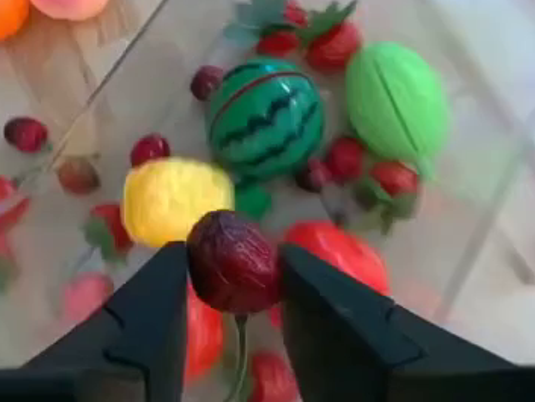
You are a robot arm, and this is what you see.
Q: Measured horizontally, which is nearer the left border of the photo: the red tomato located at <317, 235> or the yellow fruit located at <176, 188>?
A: the yellow fruit
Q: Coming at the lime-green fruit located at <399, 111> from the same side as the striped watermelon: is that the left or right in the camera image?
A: left
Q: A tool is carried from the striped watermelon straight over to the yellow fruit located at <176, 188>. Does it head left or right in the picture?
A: left
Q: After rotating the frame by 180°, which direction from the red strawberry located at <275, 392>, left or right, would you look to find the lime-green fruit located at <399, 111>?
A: left
